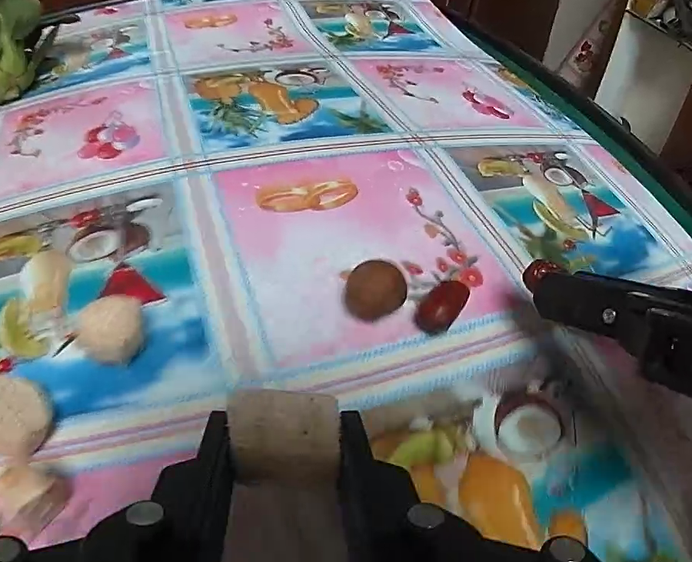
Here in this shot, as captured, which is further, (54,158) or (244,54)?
(244,54)

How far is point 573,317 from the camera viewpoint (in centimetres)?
16.3

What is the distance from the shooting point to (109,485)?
0.131 meters

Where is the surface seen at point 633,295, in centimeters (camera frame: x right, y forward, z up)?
(9.7, 13.8, -0.3)

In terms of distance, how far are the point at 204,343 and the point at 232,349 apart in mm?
11

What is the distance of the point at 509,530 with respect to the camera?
14.0cm

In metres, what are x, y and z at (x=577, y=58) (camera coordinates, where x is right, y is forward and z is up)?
(0.727, 1.213, 0.681)

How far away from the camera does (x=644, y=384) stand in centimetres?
19.1

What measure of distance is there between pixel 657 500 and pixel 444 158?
0.224 m

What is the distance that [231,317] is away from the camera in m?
0.185

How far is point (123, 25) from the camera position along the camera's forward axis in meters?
0.391

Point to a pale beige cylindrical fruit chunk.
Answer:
[283,429]

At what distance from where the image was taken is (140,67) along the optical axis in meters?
0.340

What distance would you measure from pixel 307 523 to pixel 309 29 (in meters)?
0.439

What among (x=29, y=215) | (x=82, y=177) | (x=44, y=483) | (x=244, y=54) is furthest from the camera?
(x=244, y=54)

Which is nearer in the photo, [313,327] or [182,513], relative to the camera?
[182,513]

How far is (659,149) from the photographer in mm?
1155
